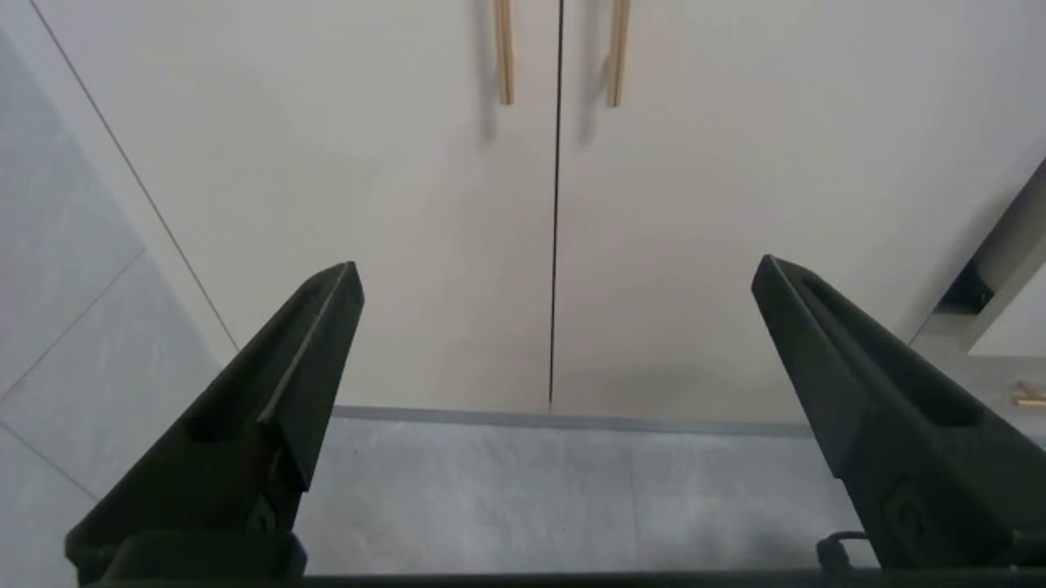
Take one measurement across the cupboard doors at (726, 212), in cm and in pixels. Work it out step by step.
Actual span ≈ 36.7 cm
Edge pixels: (559, 212), (1002, 212)
Apparent span = 1002 - 559 = 443 px
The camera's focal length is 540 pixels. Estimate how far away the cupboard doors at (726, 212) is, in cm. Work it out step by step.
Depth = focal length * actual span / apparent span = 540 * 36.7 / 443 = 44.7 cm
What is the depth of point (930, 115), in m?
0.387
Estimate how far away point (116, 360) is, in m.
0.509
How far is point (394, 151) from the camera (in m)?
0.436
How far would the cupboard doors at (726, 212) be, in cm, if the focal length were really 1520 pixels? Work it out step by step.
Depth = focal length * actual span / apparent span = 1520 * 36.7 / 443 = 125.9 cm
